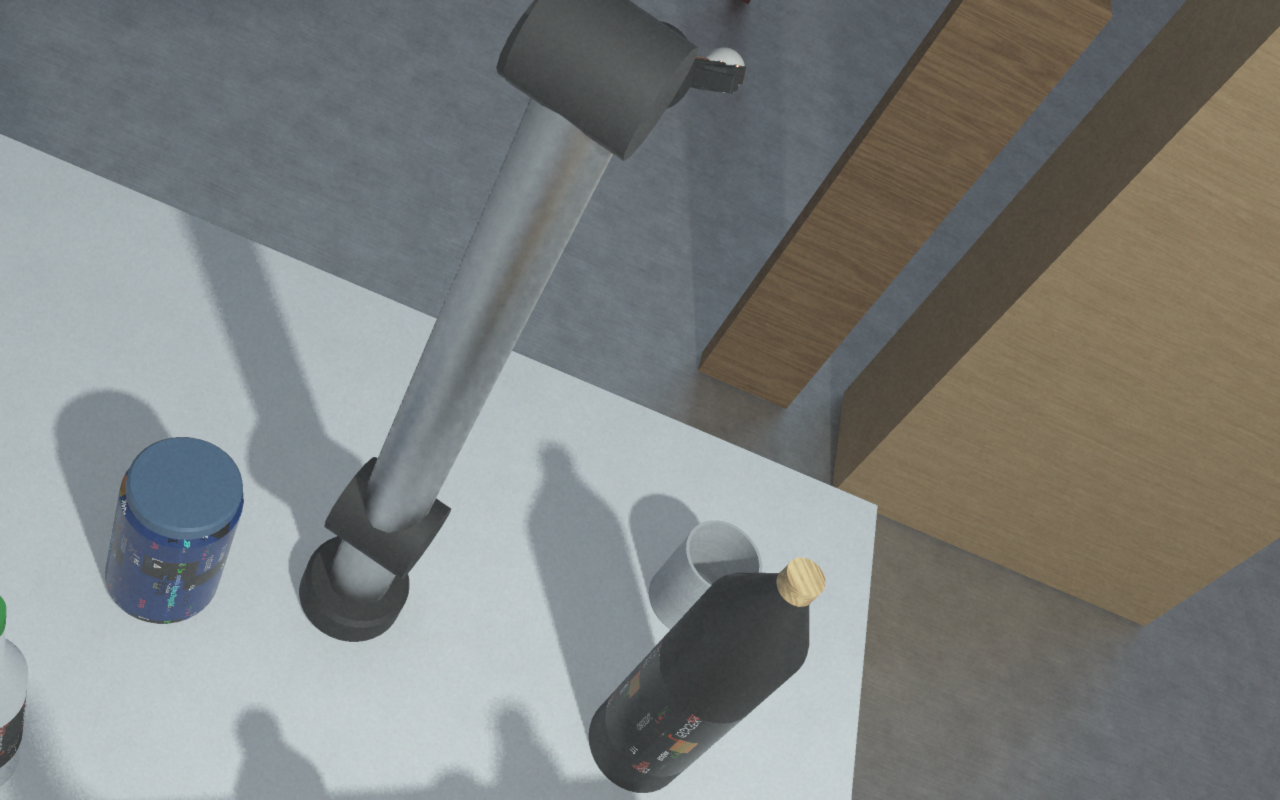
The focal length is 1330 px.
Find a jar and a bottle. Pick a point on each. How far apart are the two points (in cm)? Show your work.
Jar: at (173, 529), depth ≈ 93.7 cm
Bottle: at (705, 675), depth ≈ 96.9 cm
Gap across the image ≈ 39.1 cm
Depth gap = 96.9 − 93.7 = 3.2 cm
Distance = √(gap across the image² + depth gap²) = √(39.1² + 3.2²) = 39.2 cm
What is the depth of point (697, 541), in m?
1.232
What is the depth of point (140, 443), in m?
1.130
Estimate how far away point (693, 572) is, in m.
1.169
